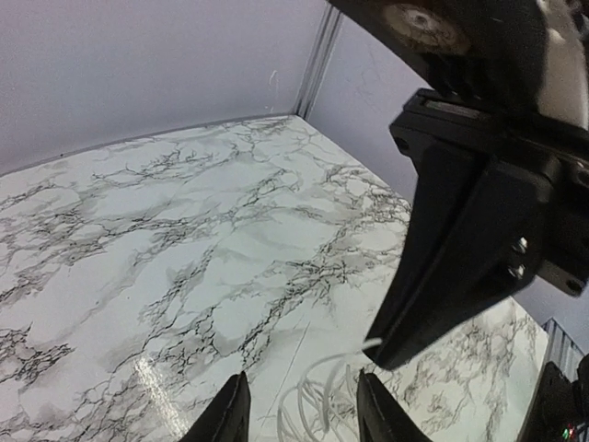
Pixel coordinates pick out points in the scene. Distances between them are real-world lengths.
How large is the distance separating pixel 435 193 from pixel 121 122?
53.0cm

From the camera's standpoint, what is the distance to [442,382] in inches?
11.83

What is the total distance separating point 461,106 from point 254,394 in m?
0.265

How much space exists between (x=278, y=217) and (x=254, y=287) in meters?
0.121

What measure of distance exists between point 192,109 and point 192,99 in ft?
0.066

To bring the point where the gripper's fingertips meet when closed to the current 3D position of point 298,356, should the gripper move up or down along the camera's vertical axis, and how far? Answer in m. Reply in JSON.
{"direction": "down", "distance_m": 0.074}

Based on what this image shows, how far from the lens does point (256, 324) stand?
0.301m

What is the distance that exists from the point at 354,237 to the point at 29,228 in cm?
44.2

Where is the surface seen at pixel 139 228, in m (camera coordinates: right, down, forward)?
(-0.195, 0.002, 0.342)

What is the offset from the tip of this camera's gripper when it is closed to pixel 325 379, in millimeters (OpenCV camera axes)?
(23, 95, 184)

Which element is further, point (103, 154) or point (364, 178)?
point (364, 178)

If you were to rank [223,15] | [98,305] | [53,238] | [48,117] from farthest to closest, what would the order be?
[223,15], [48,117], [53,238], [98,305]

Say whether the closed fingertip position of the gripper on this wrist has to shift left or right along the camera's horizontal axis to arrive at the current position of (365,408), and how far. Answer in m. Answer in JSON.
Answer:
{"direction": "right", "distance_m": 0.018}

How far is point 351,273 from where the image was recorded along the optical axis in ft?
1.268

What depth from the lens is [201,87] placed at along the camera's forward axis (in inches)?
20.45

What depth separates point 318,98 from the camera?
27.87 inches

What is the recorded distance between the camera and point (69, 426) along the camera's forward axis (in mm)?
171

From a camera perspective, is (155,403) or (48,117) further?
(48,117)

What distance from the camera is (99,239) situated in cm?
31.2

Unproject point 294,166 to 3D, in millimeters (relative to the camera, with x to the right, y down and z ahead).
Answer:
(-9, -104, 529)

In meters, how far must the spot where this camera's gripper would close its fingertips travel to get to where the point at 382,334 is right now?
0.032

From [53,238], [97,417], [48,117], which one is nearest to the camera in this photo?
[97,417]

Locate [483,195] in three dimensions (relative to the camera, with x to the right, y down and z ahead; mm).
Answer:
(55, -9, 82)

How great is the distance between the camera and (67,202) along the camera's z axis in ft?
1.091

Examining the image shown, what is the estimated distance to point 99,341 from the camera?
0.770 feet

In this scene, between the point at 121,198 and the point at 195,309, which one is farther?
the point at 121,198

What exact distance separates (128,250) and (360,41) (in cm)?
58.9
